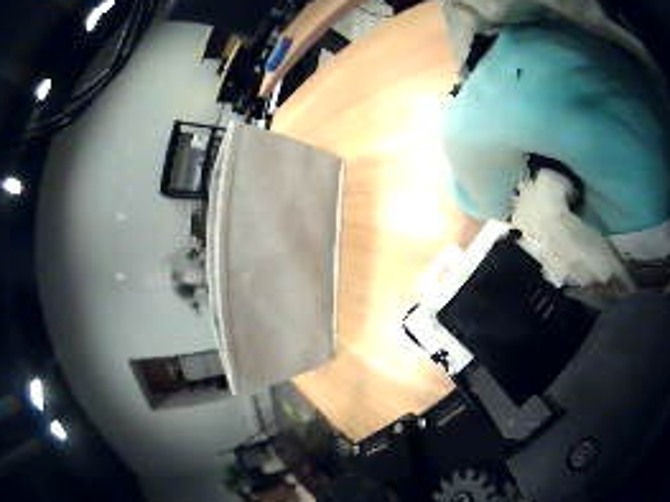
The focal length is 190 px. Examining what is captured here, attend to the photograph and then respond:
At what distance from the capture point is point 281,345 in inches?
9.09

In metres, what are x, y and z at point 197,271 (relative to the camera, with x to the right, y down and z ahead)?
(-1.724, 0.257, 2.146)

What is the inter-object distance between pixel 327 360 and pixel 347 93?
44.3cm

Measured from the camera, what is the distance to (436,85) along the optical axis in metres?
0.151

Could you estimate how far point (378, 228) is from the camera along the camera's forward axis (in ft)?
0.736

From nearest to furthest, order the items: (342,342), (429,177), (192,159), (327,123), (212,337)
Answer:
(429,177) → (342,342) → (327,123) → (192,159) → (212,337)

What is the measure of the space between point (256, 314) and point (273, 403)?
4221 mm

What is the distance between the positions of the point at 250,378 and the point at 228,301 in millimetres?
106

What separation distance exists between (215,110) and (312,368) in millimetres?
3279

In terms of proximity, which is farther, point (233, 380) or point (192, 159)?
point (192, 159)

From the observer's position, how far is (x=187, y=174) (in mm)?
1977

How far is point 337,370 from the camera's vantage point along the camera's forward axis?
0.942ft

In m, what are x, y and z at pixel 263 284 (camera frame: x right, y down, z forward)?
(-0.081, 0.037, 0.212)

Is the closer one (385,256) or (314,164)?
(385,256)

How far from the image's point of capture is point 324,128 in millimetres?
318

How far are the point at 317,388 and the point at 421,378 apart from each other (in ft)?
0.827

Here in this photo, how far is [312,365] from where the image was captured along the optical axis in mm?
264

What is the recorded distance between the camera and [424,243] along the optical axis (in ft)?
0.584

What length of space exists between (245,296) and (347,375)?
0.195 m

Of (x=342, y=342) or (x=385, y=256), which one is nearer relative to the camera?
(x=385, y=256)

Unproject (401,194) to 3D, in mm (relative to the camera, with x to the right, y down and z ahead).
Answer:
(71, -61, 199)

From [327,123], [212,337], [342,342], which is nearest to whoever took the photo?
[342,342]

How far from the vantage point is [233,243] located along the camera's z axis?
188 millimetres
